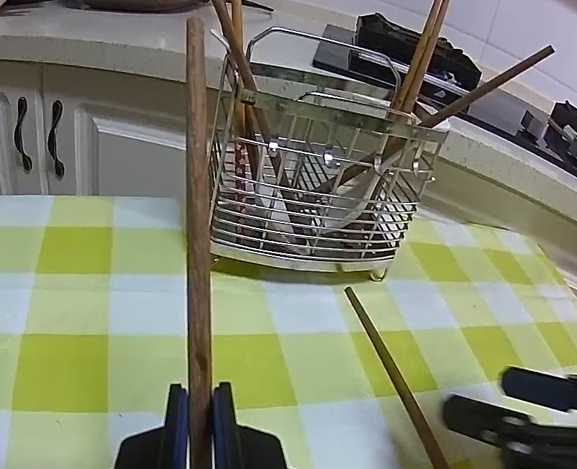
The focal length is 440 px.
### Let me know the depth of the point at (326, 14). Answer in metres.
0.961 metres

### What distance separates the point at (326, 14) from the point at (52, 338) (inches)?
37.7 inches

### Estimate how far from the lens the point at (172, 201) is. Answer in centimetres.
39.7 centimetres

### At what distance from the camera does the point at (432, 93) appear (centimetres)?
61.7 centimetres

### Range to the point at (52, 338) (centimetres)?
24.5 centimetres

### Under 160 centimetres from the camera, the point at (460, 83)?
yes

